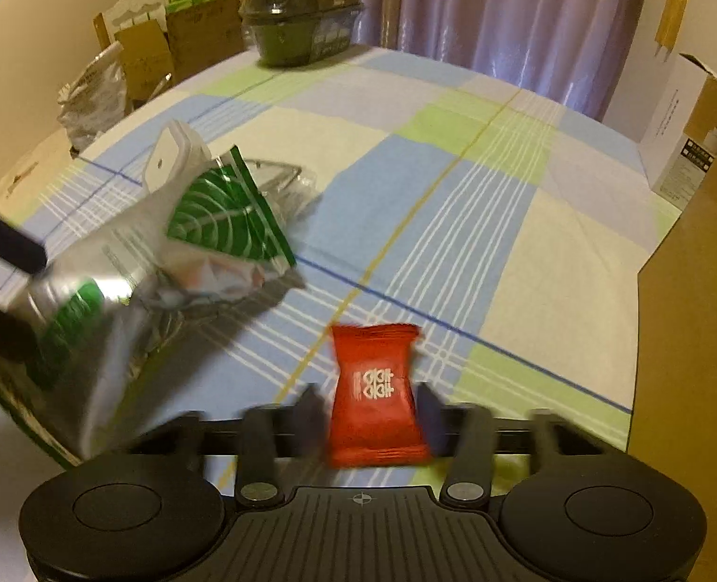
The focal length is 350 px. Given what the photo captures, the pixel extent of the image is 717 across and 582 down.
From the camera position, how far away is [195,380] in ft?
0.563

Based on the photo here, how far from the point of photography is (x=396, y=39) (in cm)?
113.6

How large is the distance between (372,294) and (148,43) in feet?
3.777

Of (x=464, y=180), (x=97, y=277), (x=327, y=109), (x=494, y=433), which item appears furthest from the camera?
(x=327, y=109)

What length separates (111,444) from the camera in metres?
0.139

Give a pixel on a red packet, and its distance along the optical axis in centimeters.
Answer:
(376,394), 14.7 centimeters

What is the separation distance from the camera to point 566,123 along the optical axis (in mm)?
380

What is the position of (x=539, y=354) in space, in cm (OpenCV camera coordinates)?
(10.6, 3.6, 18.6)

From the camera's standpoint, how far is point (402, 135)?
317mm

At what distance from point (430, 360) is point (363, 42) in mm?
1453

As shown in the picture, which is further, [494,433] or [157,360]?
[157,360]

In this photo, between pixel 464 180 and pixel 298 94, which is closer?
pixel 464 180

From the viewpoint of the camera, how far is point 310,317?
197 millimetres

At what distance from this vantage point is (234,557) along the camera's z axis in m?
0.038

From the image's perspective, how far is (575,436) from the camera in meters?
0.071

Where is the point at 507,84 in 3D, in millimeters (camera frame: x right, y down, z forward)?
(228, -323, 444)

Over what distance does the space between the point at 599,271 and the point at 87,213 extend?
0.443 m

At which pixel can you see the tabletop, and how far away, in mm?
(456, 206), 258 mm

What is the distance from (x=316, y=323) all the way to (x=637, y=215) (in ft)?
1.108
